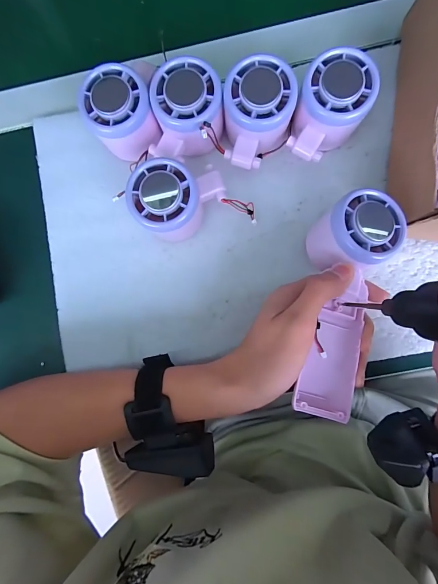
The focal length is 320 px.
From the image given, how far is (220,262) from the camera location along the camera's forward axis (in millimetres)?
294

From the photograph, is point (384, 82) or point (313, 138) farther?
point (384, 82)

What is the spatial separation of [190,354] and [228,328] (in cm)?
4.1

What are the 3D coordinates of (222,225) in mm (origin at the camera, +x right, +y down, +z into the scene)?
(3, -61, 295)

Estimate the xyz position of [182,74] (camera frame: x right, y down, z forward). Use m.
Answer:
(-0.028, -0.164, 0.245)

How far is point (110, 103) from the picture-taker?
0.816 feet

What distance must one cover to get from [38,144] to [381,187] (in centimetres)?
31.9

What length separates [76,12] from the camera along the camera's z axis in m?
0.629

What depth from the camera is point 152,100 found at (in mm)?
249

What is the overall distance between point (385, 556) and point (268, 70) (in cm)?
37.8

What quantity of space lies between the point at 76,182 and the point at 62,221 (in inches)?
1.55

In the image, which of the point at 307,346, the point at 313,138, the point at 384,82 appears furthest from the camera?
the point at 384,82

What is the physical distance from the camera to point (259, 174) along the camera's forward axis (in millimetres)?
293

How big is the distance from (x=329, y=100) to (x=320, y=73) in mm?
21

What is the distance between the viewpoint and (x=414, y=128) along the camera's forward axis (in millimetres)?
246

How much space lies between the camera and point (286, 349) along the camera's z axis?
8.53 inches

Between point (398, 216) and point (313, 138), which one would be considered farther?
point (313, 138)

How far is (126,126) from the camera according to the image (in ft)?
0.836

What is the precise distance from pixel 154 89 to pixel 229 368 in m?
0.218

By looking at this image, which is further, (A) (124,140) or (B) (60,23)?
(B) (60,23)

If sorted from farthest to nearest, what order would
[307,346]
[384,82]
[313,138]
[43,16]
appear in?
1. [43,16]
2. [384,82]
3. [313,138]
4. [307,346]

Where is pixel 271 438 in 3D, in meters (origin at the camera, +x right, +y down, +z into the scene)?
(0.064, 0.177, 0.393)

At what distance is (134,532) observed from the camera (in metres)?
0.264
